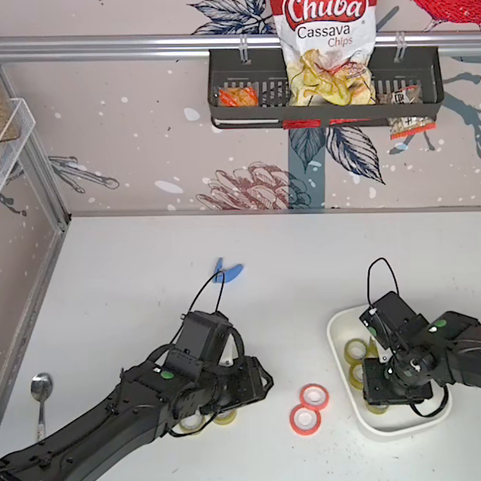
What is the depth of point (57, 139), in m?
1.113
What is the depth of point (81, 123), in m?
1.087
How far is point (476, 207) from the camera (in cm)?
127.2
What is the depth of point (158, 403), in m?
0.593
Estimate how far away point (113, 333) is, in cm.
104.7
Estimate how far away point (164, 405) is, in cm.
59.5
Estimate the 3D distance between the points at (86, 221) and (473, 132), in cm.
89.8
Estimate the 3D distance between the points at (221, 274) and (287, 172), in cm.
28.6
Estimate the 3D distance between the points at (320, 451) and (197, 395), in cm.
32.0
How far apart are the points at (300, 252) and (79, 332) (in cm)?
51.3
